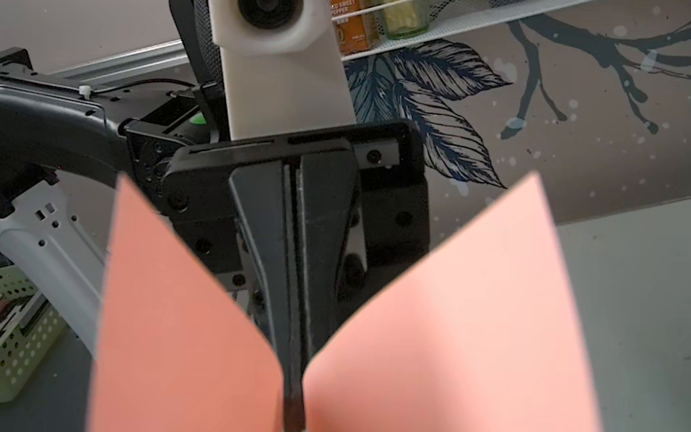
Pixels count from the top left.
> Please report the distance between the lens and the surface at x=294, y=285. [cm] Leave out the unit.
14.5
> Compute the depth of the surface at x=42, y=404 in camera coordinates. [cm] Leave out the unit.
69.4
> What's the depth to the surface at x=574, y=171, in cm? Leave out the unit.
79.0
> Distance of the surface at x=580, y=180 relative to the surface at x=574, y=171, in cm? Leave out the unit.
2.0
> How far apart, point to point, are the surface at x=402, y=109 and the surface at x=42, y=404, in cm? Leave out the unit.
63.2
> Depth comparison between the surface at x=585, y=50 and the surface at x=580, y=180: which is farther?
surface at x=580, y=180
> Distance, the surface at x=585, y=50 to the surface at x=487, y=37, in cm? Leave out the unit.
14.6
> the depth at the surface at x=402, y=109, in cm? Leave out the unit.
72.7
